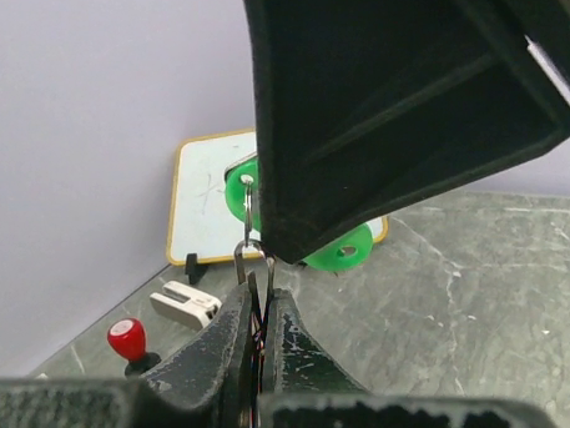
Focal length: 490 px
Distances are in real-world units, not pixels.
[INFO] d(point x=233, y=323, point x=419, y=82): 65 mm
[INFO] d(point x=484, y=378, point x=492, y=366): 17 mm
[INFO] d(point x=448, y=226, point x=262, y=107): 580 mm
[INFO] proximity winner point x=262, y=107 vs point x=484, y=378: Point x=262, y=107
